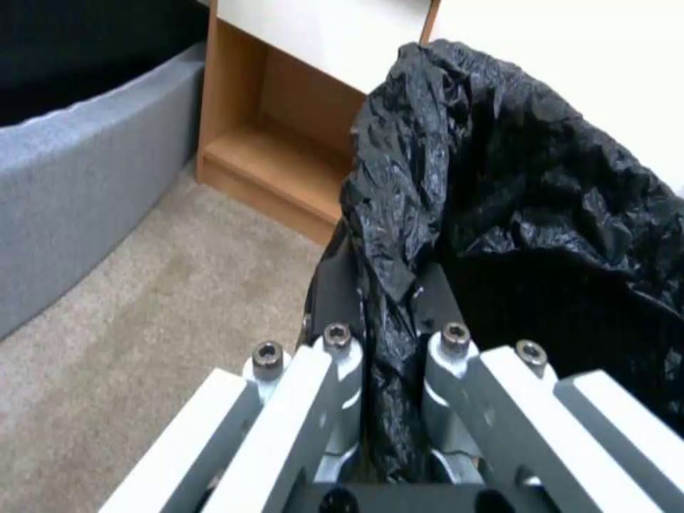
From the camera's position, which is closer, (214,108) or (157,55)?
(157,55)

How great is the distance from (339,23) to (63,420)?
59.7 centimetres

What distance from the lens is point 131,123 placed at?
543mm

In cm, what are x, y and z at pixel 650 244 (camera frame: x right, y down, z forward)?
(16.1, -0.5, 17.9)

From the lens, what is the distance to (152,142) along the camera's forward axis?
2.034 feet

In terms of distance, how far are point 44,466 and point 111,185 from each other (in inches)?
11.92

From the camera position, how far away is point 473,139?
0.515ft

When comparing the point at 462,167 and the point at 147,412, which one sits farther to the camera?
the point at 147,412

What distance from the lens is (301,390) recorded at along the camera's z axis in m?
0.078

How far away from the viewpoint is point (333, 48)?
635mm

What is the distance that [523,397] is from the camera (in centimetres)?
7.1

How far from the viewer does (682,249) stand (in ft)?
0.542

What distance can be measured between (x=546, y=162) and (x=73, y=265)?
23.47 inches

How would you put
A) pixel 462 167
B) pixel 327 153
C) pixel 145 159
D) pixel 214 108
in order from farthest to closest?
pixel 327 153, pixel 214 108, pixel 145 159, pixel 462 167

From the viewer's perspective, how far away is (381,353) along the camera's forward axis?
9.6cm

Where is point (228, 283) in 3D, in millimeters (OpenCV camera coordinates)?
(-205, 38, 630)

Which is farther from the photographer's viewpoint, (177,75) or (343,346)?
(177,75)

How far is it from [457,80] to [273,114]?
939mm

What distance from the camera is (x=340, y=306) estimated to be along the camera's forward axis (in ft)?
0.347

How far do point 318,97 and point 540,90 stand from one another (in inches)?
34.46

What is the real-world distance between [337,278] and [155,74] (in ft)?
2.185

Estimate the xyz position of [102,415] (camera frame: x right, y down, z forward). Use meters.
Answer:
(-0.291, 0.146, 0.420)

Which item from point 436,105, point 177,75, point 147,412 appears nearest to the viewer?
point 436,105
